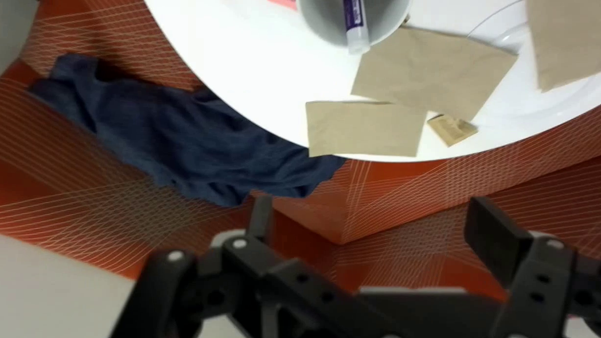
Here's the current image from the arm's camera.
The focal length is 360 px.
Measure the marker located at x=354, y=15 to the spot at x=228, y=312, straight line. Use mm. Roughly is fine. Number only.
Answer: 277
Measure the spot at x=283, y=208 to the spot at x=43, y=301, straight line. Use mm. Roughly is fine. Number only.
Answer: 707
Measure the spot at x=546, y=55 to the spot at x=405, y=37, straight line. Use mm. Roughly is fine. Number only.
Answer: 159
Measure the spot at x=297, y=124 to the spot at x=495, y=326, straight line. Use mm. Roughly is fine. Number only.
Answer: 476
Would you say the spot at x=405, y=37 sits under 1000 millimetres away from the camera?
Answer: Yes.
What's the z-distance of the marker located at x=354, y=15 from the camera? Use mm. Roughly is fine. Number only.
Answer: 314
